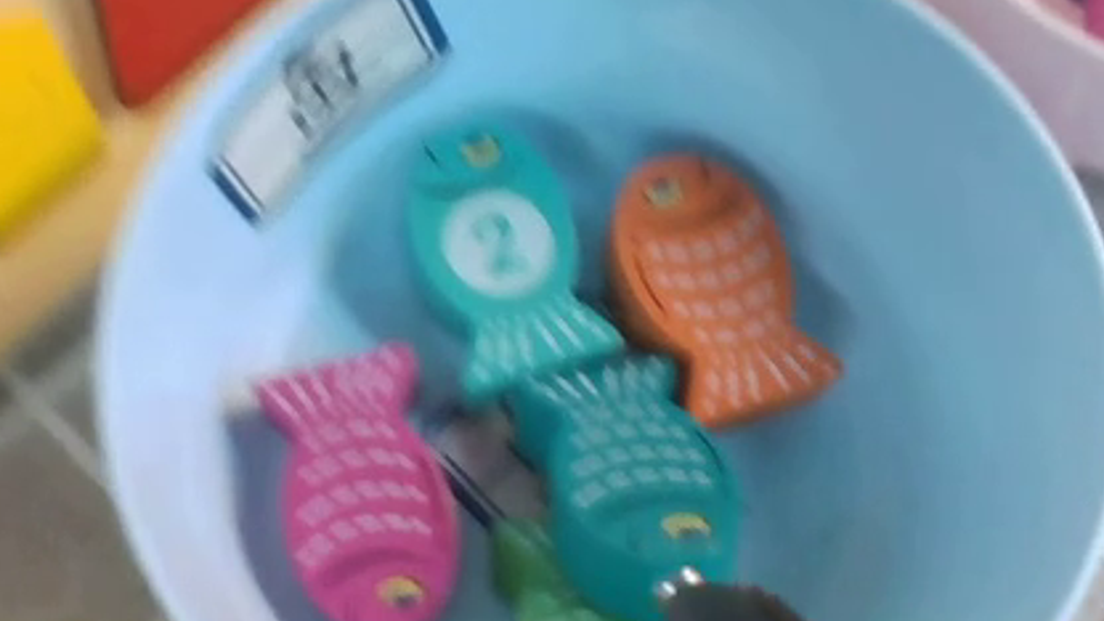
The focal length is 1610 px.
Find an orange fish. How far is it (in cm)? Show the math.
Pixel: (717, 285)
Endpoints: (625, 326), (785, 255)
Span in the image = √((785 - 625)² + (326 - 255)²) = 175 px
Physical span ≈ 2.6 cm
Depth = focal length · physical span / span in the image = 1610 · 2.6 / 175 = 23.9 cm
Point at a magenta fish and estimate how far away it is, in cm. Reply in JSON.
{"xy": [364, 497], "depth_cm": 21.9}
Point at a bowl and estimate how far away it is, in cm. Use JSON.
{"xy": [977, 253], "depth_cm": 21.3}
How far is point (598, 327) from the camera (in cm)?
22.5
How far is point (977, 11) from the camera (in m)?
0.22
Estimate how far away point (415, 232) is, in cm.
23.4
